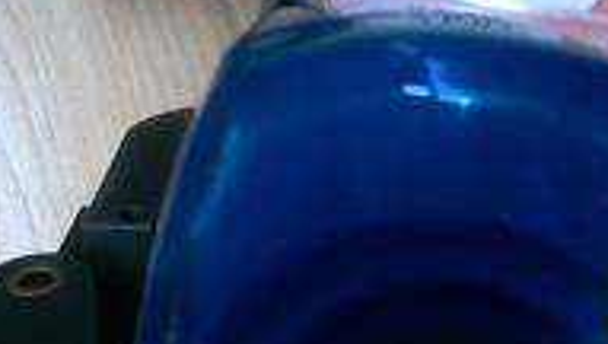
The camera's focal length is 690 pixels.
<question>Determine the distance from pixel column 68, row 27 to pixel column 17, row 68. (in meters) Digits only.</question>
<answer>0.020</answer>
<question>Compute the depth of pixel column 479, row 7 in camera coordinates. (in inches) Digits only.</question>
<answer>5.5</answer>
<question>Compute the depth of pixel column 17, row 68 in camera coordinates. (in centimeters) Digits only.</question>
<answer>19.9</answer>
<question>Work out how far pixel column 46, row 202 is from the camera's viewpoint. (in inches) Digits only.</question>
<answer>7.7</answer>
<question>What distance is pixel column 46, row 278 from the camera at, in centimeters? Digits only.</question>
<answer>7.5</answer>
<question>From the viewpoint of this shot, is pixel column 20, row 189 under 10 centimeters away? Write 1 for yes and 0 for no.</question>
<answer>0</answer>
